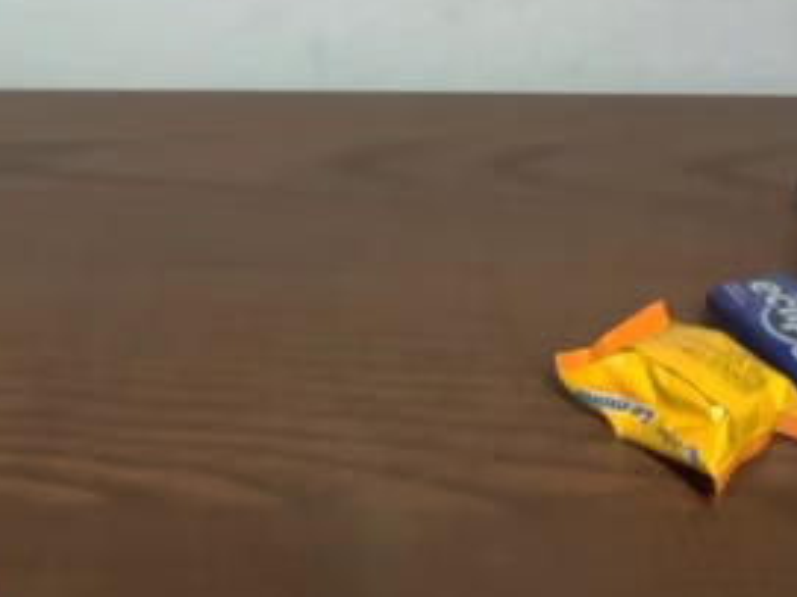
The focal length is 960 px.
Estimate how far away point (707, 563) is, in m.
0.299
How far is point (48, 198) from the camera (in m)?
0.495
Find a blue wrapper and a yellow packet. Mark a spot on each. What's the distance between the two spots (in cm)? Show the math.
Blue wrapper: pixel (774, 316), depth ≈ 36.8 cm
Yellow packet: pixel (683, 392), depth ≈ 32.9 cm
Offset across the image ≈ 5.2 cm
Depth offset = 36.8 - 32.9 = 3.9 cm
Distance = sqrt(offset across the image^2 + depth offset^2) = sqrt(5.2^2 + 3.9^2) = 6.5 cm
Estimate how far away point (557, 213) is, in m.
0.483
